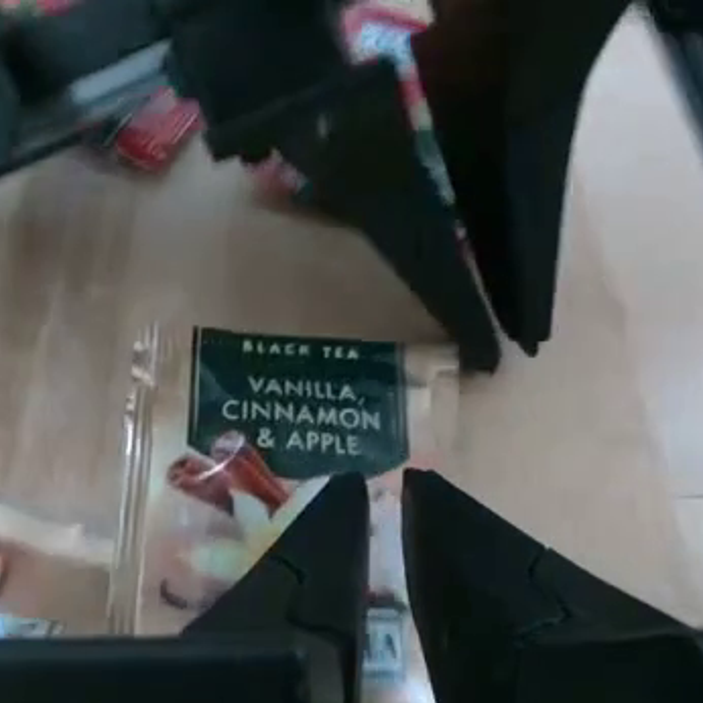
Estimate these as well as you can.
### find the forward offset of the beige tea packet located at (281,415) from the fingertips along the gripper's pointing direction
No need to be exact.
About 0.02 m.

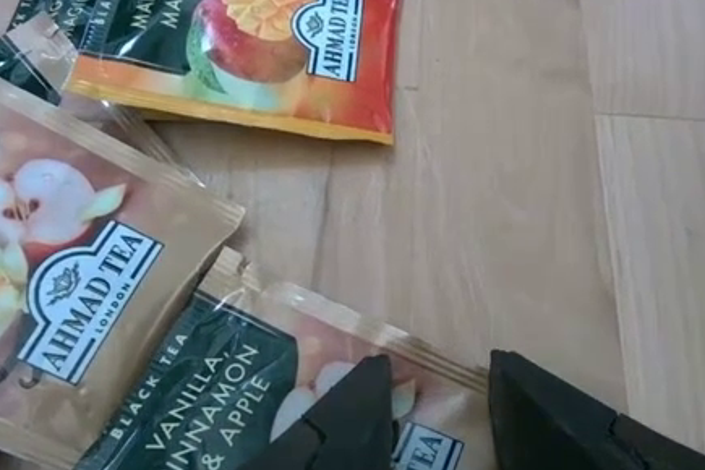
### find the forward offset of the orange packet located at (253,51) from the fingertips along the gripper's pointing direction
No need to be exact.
About 0.05 m.

